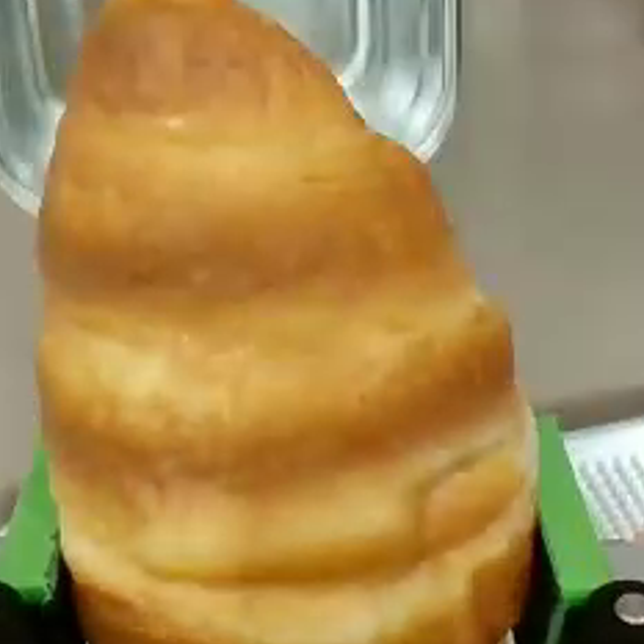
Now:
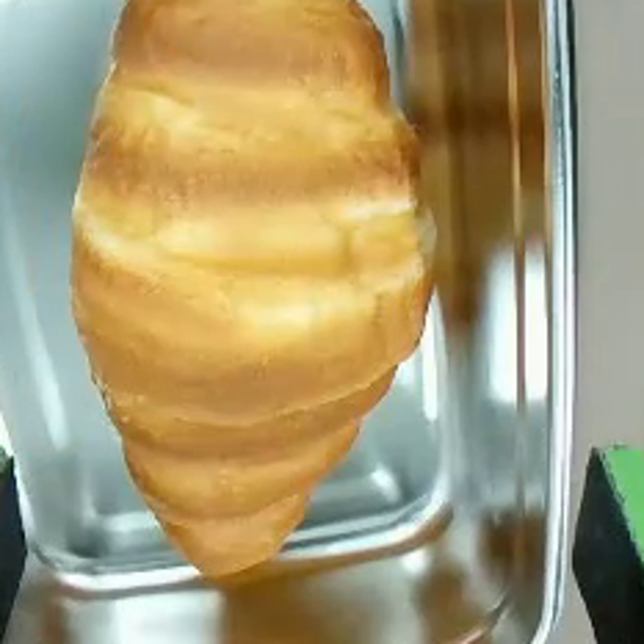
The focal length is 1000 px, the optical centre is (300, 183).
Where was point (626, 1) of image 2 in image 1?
out of view
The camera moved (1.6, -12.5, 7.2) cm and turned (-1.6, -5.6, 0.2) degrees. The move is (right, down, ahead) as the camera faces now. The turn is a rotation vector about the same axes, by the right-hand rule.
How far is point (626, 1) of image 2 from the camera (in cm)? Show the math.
Same point in image 1: out of view, so can't triangulate
Estimated depth ≈ 20.6 cm
